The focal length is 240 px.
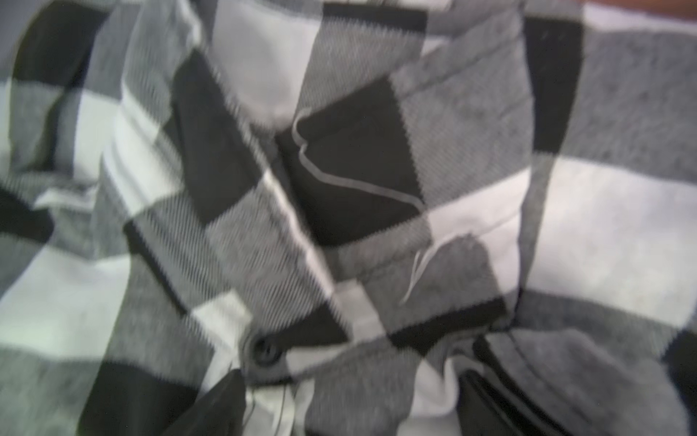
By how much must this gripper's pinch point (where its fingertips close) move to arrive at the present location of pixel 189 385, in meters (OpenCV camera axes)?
(-0.064, 0.010, 0.003)

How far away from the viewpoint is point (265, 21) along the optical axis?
89 millimetres

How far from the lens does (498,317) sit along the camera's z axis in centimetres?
8.9

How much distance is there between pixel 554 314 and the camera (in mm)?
86

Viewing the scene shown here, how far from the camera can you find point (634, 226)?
0.079 meters

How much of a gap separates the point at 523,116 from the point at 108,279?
0.553 ft

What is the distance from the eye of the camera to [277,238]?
3.31 inches

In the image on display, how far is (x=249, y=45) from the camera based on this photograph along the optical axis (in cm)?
9.0

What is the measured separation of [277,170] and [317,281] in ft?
0.130

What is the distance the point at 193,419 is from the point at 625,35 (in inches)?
6.77

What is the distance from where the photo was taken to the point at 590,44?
81 mm

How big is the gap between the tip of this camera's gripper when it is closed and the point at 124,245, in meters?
0.100

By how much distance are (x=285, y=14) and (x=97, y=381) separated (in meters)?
0.154

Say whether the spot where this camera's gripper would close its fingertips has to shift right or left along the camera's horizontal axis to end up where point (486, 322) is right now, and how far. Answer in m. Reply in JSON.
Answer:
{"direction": "right", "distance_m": 0.051}

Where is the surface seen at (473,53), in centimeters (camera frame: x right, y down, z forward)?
(4.3, -5.4, 8.3)

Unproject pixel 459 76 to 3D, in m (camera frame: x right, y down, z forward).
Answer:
(0.039, -0.048, 0.084)

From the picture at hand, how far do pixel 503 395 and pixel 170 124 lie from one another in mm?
140

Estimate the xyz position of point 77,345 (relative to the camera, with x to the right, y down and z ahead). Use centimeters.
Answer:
(-11.0, 4.6, 9.9)

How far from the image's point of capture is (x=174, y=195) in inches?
3.51

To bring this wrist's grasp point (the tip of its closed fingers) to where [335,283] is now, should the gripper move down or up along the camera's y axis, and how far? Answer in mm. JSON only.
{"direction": "up", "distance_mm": 29}

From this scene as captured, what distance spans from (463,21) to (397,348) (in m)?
0.112

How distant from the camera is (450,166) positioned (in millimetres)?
84
